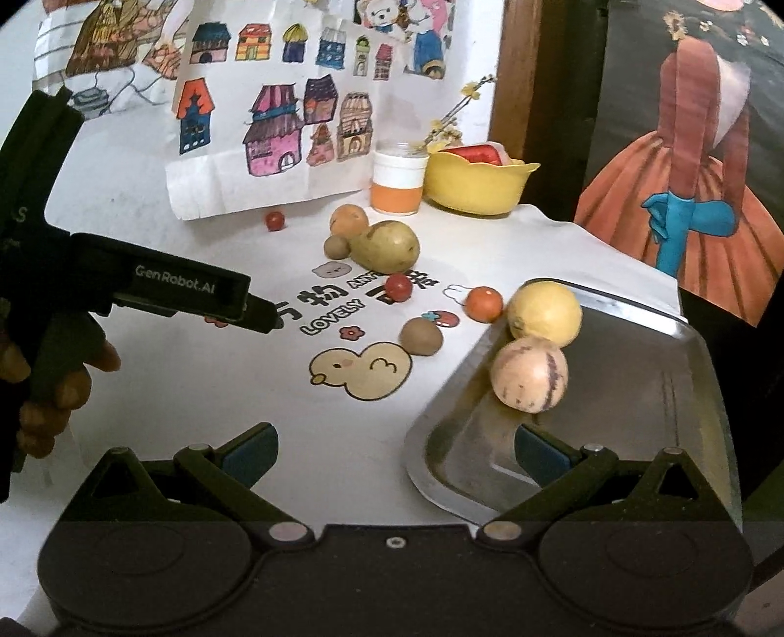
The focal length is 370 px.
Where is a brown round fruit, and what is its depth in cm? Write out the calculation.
Location: (420, 334)
Opposite edges: (402, 328), (440, 347)
Apparent span = √((440 - 402)² + (347 - 328)²) = 42 px
Real span ≈ 2.9 cm
Distance from the camera = focal length × real span / apparent span = 370 × 2.9 / 42 = 25.5 cm
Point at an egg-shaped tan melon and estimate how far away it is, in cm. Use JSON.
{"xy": [529, 372], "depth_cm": 19.9}
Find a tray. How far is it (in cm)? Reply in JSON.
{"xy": [643, 392], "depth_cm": 23.3}
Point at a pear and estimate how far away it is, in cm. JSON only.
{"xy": [387, 248], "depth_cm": 33.1}
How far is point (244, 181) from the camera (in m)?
0.36
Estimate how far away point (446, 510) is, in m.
0.15
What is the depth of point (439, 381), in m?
0.24
